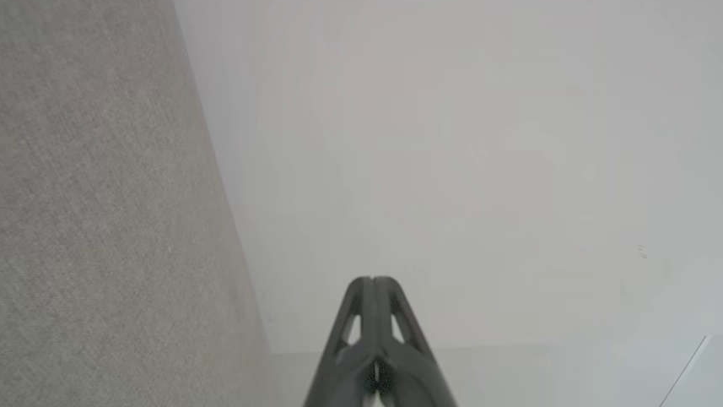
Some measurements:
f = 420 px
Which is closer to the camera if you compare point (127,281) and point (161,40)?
Point (127,281)
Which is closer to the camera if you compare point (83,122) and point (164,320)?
Point (83,122)
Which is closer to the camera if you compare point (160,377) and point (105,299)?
Point (105,299)
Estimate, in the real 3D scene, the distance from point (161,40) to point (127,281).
Approximately 184 millimetres
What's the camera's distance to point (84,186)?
Approximately 217 millimetres
